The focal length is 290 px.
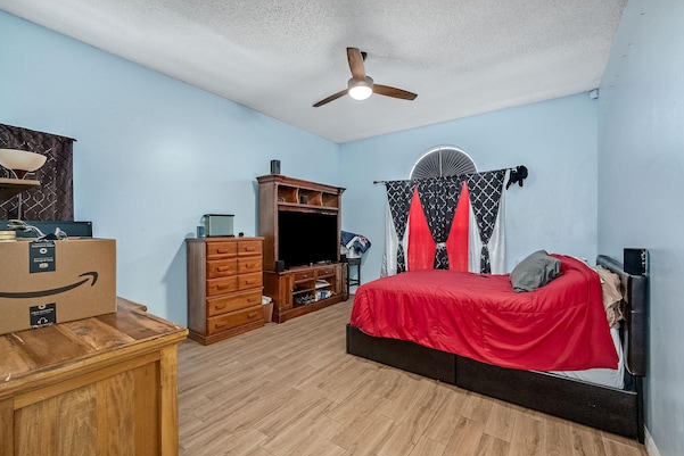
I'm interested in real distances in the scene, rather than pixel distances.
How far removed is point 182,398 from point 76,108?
260 centimetres

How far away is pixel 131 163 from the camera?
9.27 ft

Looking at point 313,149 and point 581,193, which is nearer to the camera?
point 581,193

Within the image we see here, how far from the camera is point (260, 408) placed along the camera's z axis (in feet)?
6.43

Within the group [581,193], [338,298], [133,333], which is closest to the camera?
[133,333]

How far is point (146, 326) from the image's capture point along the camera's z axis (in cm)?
110

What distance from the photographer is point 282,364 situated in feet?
8.51

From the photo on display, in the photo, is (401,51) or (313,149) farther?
(313,149)

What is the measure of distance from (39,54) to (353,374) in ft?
12.1

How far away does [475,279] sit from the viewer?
3.13 m

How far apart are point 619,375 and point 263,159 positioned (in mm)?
4181

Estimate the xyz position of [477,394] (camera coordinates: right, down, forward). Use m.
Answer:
(1.01, 1.25, 2.16)

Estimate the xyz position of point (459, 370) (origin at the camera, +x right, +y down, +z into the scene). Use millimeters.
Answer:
(905, 1103, 2234)

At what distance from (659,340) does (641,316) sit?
0.15 meters

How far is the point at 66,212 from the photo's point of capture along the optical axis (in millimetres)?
2358

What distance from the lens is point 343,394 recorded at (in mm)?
2148

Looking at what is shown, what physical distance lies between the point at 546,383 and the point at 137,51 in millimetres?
4295

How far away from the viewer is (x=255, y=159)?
13.4 feet

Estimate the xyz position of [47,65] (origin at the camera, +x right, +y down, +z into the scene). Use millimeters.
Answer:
(-2424, -1335, 2351)

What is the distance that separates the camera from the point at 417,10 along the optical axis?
2.20m

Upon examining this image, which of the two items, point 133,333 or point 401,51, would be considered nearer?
point 133,333

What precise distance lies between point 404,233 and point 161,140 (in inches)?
138

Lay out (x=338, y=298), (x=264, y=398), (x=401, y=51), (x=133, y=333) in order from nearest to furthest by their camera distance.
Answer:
(x=133, y=333), (x=264, y=398), (x=401, y=51), (x=338, y=298)
